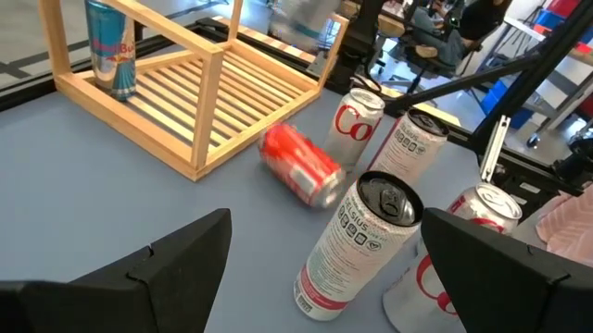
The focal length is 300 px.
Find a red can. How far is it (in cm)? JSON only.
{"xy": [301, 165], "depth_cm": 35.4}
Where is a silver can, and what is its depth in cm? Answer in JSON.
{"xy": [359, 115], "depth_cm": 41.0}
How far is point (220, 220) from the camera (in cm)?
9.4
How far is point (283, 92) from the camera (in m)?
0.593
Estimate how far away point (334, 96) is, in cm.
67.4
